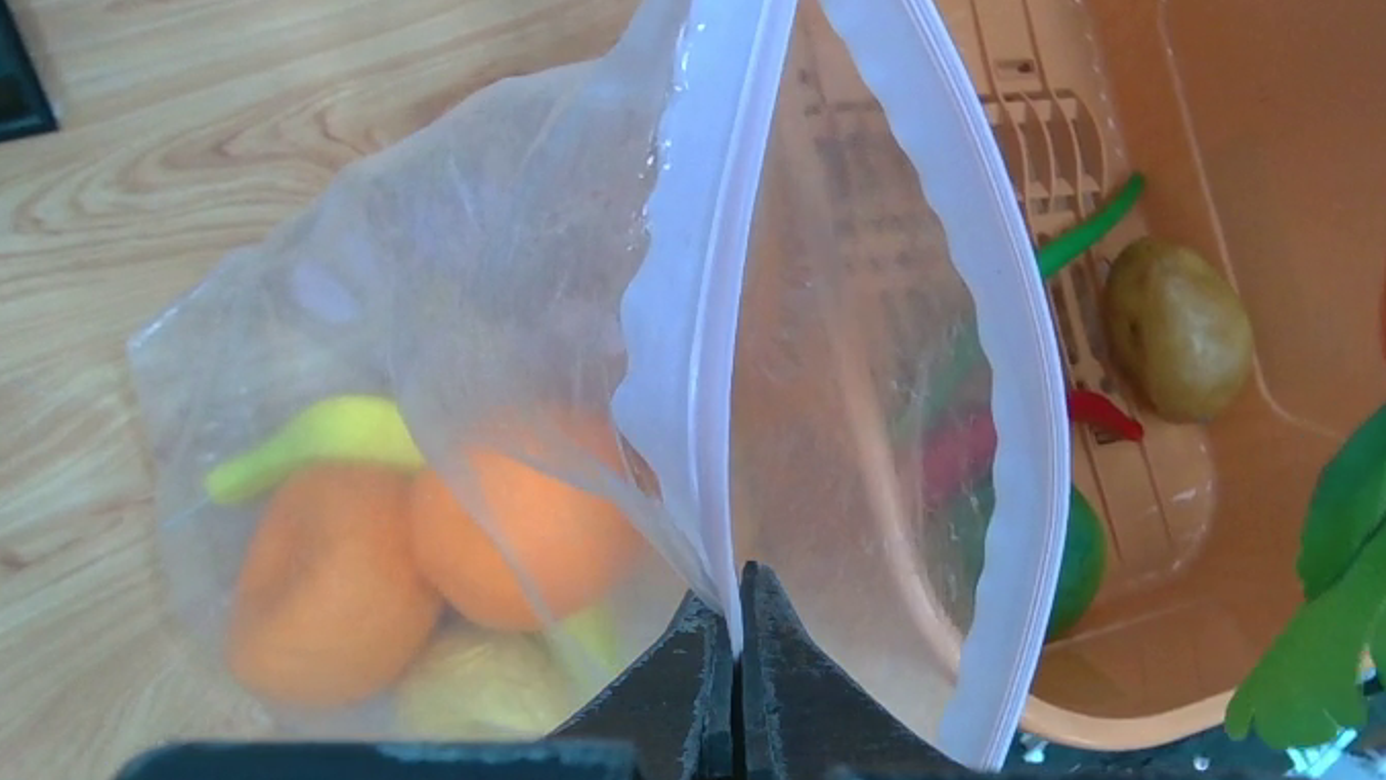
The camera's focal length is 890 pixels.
Jaw opening for the orange ball seen at (336, 613) in mm? A rough figure will do.
77 millimetres

Could you estimate how far the orange ball seen at (336, 613) is from the camera in mm? A rough figure will do.
337 millimetres

